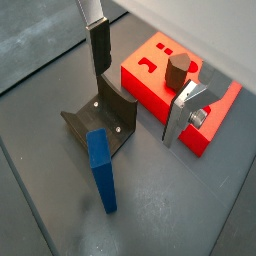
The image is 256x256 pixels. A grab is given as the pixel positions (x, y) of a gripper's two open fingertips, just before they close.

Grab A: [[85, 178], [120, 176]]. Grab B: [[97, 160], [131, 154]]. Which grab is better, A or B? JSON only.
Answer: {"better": "A", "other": "finger_hits_object"}

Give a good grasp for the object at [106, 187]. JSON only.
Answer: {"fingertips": [[83, 170], [119, 157]]}

